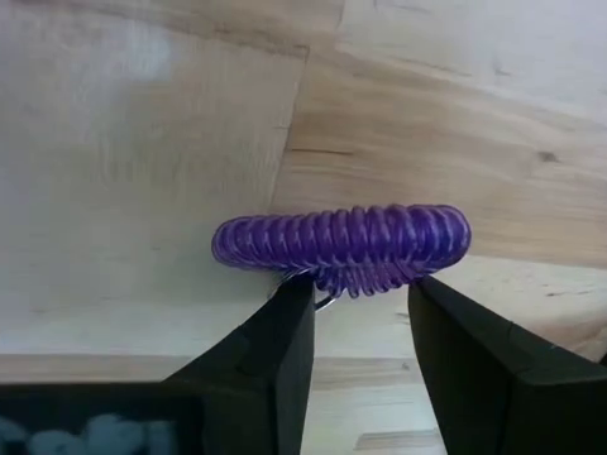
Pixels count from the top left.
- sensor-to-pixel 220,161 distance: 89 millimeters
- pixel 220,161 to pixel 340,325 straight line: 61 millimeters
- pixel 196,205 to pixel 124,288 straight line: 29 millimeters
- pixel 216,283 to pixel 149,133 straight line: 41 millimeters
- depth at pixel 340,325: 121 millimeters
- depth of pixel 582,70: 91 millimeters
- distance from camera to pixel 124,288: 103 millimeters
